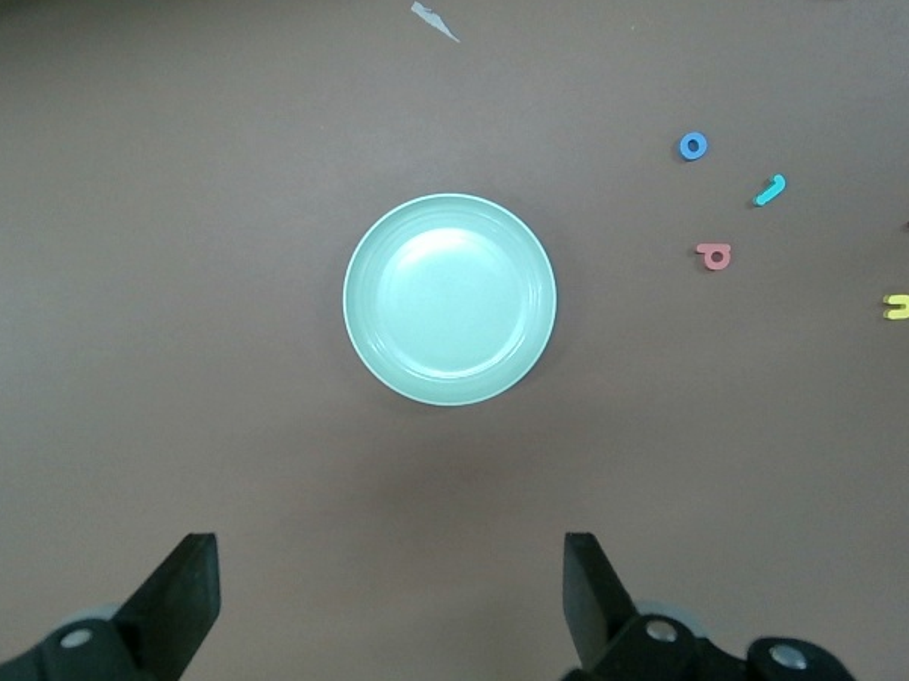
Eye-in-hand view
Prompt: Would a 20 cm advance of the TCP along its approach vector fall short of the green plate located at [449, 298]? Return a boolean.
Response: True

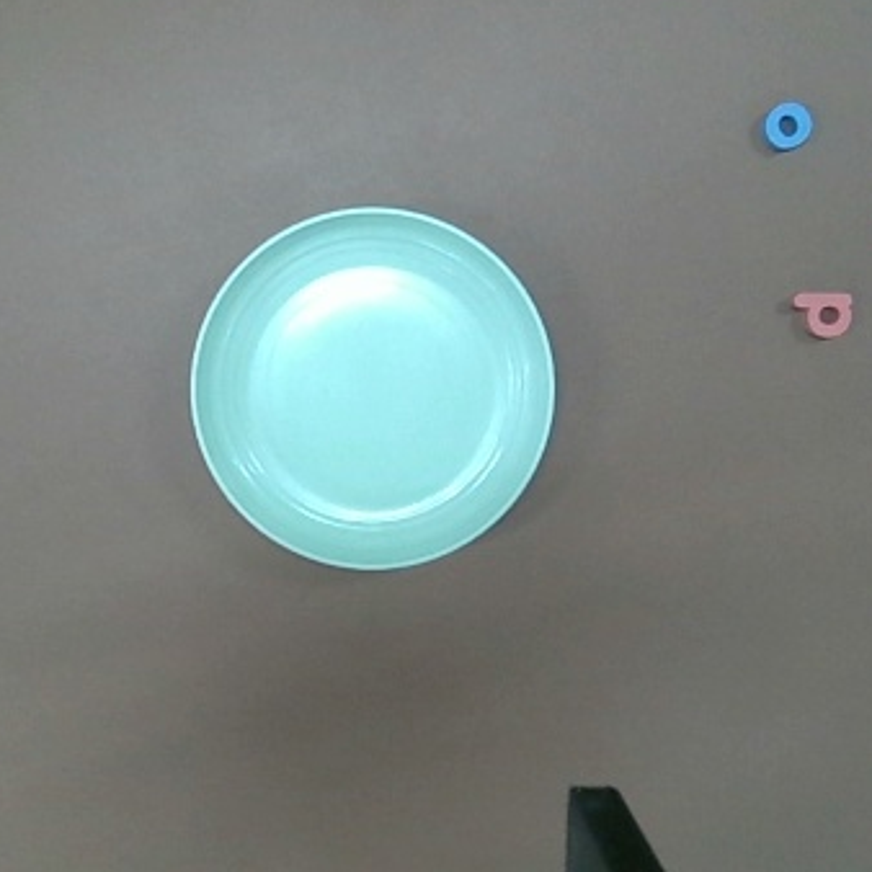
Prompt: Would a 20 cm advance of the TCP along its approach vector fall short of the empty green plate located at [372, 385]? Return a boolean.
Response: True

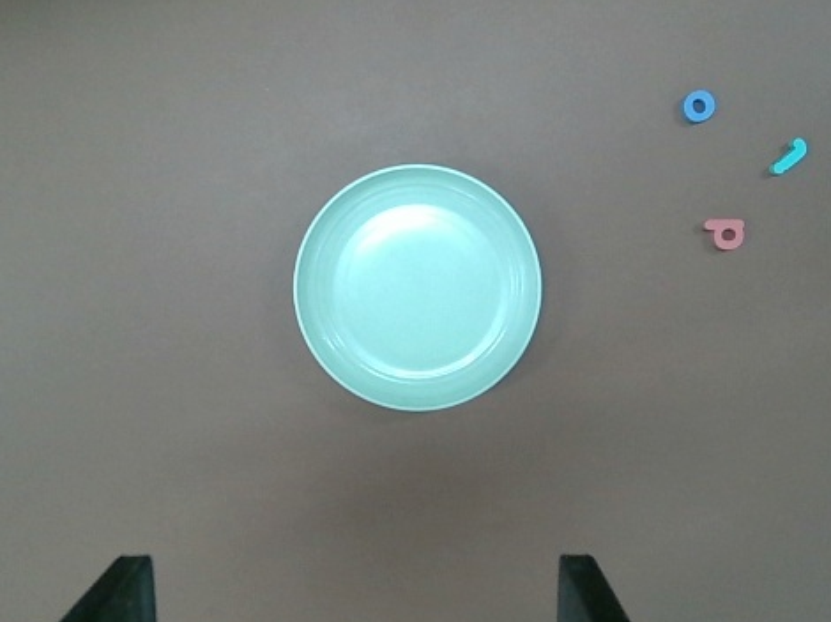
Prompt: Would a 30 cm advance of the TCP along its approach vector fall short of the green plate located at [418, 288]? Return a boolean.
Response: True

